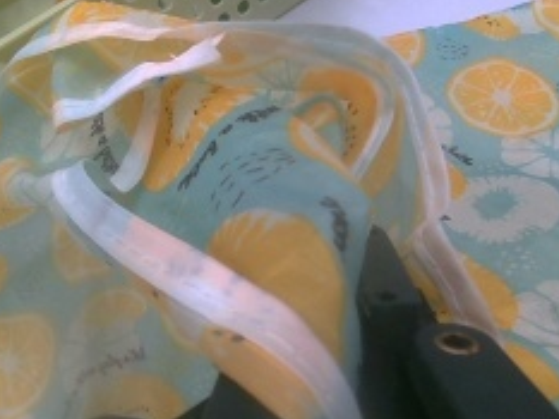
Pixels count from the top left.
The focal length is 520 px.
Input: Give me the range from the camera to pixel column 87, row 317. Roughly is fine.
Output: About 0.22 metres from the camera.
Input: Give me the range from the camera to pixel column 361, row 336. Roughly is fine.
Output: About 0.08 metres from the camera.
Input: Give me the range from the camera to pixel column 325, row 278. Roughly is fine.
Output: About 0.08 metres from the camera.
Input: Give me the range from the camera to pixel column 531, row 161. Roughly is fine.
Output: About 0.23 metres from the camera.
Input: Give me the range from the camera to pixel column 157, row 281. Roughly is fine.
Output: About 0.08 metres from the camera.
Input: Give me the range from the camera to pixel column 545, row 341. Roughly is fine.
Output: About 0.18 metres from the camera.
